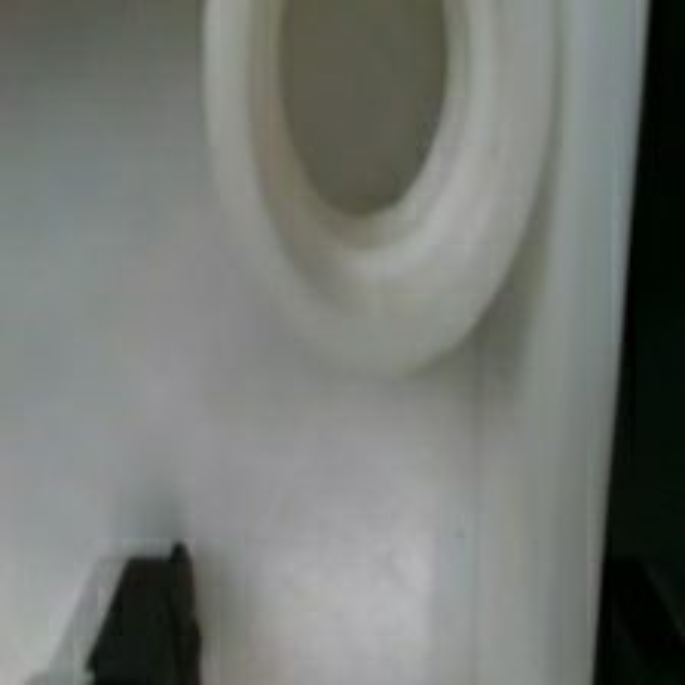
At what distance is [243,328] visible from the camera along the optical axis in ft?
0.250

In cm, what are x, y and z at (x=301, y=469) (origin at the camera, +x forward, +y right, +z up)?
(8.1, -0.8, -1.3)

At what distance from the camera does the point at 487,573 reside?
0.287ft

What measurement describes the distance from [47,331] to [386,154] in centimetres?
5.4

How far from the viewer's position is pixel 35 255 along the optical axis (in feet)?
0.236

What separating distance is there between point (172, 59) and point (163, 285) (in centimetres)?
1.9

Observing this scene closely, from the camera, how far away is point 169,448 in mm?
79

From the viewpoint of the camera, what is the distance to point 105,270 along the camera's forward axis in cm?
7.3

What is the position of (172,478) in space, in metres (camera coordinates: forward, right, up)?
(0.080, -0.029, -0.013)

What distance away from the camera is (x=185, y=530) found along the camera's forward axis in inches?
3.23

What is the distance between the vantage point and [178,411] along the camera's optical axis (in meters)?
0.078

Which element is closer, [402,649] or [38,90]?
[38,90]

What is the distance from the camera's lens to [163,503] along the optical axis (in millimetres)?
81

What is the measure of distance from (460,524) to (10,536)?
0.076 meters

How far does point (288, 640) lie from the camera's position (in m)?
0.088

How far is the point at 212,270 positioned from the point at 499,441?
0.159ft

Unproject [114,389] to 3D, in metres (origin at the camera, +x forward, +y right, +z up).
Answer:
(0.077, -0.037, -0.005)

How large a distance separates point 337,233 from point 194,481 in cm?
3.4
